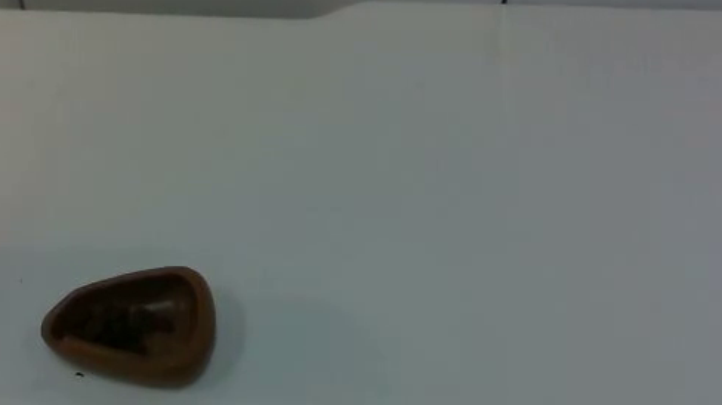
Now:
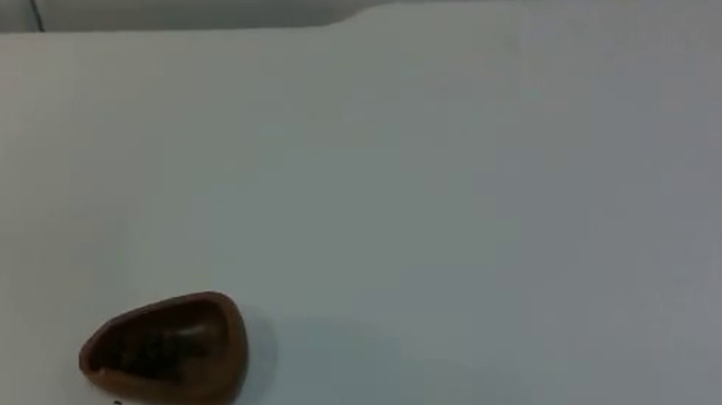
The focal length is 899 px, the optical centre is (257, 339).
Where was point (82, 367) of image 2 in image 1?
[44, 335]
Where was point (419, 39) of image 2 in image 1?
[401, 37]
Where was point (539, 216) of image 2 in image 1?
[512, 211]
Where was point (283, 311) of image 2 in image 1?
[253, 291]
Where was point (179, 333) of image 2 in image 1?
[147, 306]
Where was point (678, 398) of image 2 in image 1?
[643, 391]
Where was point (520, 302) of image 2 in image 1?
[490, 292]
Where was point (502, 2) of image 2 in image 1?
[484, 6]
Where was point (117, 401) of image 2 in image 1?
[79, 372]
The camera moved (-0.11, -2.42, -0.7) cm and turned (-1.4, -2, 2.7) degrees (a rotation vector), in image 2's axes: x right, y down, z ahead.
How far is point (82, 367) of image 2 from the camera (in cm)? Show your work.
Same point in image 1: (44, 335)
Lens distortion: small
Corrected for the turn = (44, 335) rotated by (1.4, 2, -2.7) degrees = (76, 322)
Shift in y = 322 − 367 = -45 px
Pixels from centre = 322 − 339 = -17 px
Depth = (focal length × move down − pixels from centre × move ahead) / shift = (899 × (-2.42) − (-17) × (-0.7)) / (-45) = (-2175.58 − 11.9) / (-45) = -2187.48 / (-45) = 48.6 cm
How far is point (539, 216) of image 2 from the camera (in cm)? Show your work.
Same point in image 1: (512, 211)
Lens distortion: small
Corrected for the turn = (512, 211) rotated by (1.4, 2, -2.7) degrees = (540, 174)
Shift in y = 174 − 216 = -42 px
Pixels from centre = 174 − 339 = -165 px
Depth = (focal length × move down − pixels from centre × move ahead) / shift = (899 × (-2.42) − (-165) × (-0.7)) / (-42) = (-2175.58 − 115.5) / (-42) = -2291.08 / (-42) = 54.5 cm
